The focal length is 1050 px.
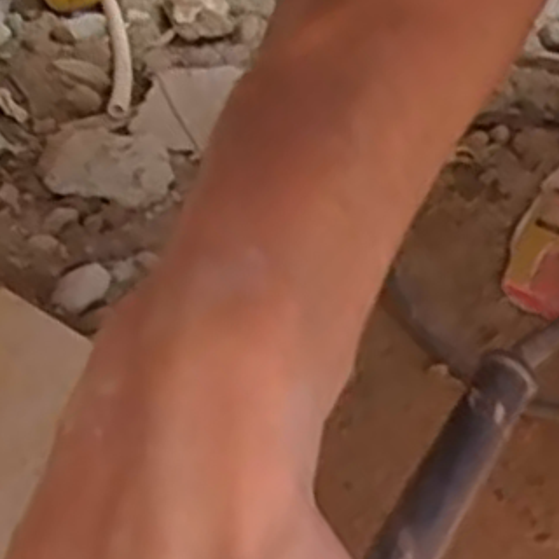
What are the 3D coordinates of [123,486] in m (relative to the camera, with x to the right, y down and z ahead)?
(-0.021, 0.028, 0.144)

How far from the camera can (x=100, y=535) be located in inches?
5.54

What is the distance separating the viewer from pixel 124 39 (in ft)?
1.81

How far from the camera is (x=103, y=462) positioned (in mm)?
148

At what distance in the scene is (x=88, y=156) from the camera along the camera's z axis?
1.526ft

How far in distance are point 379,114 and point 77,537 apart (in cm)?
11.7

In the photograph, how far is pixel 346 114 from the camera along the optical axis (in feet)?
0.70

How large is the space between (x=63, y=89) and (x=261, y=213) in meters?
0.36

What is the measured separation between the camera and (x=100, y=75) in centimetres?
52.5

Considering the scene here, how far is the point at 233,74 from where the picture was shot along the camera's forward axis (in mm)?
543

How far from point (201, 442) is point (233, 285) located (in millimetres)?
28

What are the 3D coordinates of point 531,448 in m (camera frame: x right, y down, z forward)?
(0.096, 0.063, 0.415)

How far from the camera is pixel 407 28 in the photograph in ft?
0.80

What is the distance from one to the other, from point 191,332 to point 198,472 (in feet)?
0.07

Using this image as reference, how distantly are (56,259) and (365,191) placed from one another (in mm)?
249

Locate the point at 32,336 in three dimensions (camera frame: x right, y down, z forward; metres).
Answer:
(-0.090, 0.021, 0.381)

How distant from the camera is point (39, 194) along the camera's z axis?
18.37 inches
